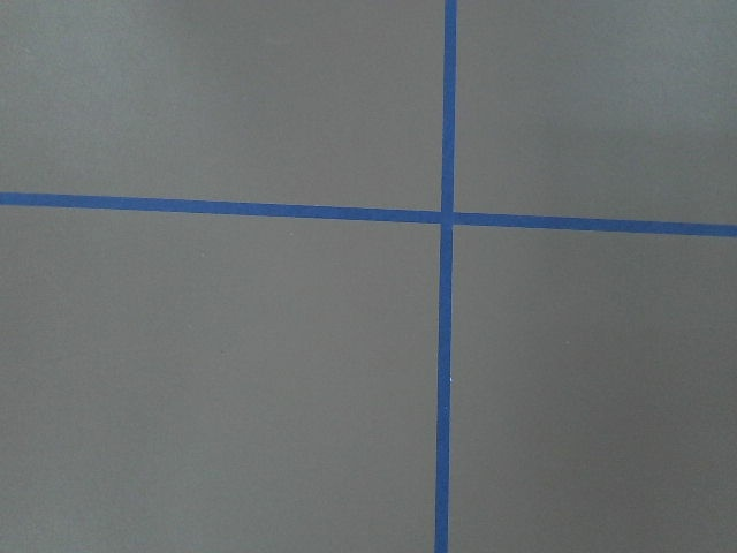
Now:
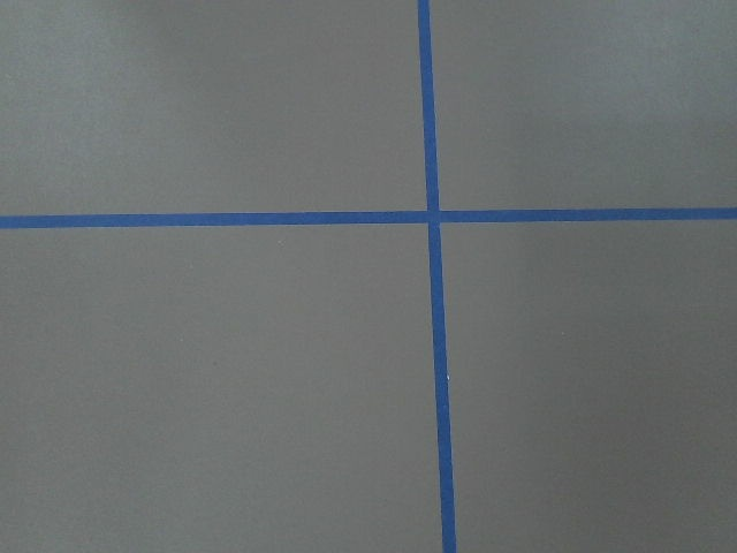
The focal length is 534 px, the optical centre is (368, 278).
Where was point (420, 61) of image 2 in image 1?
[444, 57]
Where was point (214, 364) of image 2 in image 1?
[221, 352]
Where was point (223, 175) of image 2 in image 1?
[239, 164]
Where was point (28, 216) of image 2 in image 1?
[42, 193]
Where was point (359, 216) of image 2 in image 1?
[373, 212]
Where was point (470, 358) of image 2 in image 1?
[474, 362]
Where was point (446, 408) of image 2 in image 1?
[447, 409]
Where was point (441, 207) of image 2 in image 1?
[455, 209]
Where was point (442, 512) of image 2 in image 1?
[436, 510]
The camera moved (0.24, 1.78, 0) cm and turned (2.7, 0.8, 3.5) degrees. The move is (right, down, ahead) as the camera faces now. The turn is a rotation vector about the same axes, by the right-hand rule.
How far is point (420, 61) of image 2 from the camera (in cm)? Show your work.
Match in image 1: (444, 57)
Lens distortion: small
Corrected for the turn = (444, 57) rotated by (-2.7, -0.8, -3.5) degrees = (423, 82)
Parallax in y = 82 - 61 = 21 px
Pixels from centre = 82 - 278 = -196 px
Depth = (focal length * move down - pixels from centre * move ahead) / parallax = (534 * 1.78 - (-196) * 0) / 21 = (950.52 - 0) / 21 = 950.52 / 21 = 45.3 cm
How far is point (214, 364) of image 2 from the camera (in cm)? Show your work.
Match in image 1: (221, 352)
Lens distortion: small
Corrected for the turn = (221, 352) rotated by (-2.7, -0.8, -3.5) degrees = (217, 387)
Parallax in y = 387 - 364 = 23 px
Pixels from centre = 387 - 278 = 109 px
Depth = (focal length * move down - pixels from centre * move ahead) / parallax = (534 * 1.78 - 109 * 0) / 23 = (950.52 - 0) / 23 = 950.52 / 23 = 41.3 cm
